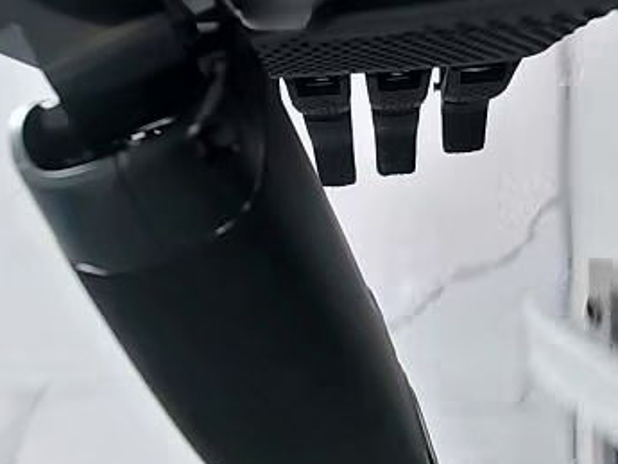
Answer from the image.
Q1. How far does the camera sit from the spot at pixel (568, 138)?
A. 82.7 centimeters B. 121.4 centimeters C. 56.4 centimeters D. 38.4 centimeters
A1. C.

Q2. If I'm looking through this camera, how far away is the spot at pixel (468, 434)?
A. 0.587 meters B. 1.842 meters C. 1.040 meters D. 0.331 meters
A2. A.

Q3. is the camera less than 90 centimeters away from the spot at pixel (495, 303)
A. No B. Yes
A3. B.

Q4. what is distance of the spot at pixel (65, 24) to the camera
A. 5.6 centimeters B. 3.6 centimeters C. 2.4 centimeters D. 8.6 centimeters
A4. A.

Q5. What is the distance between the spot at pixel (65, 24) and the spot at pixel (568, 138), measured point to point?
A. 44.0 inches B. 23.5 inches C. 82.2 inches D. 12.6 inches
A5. B.

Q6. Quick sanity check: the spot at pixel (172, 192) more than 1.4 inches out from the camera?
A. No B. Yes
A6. B.

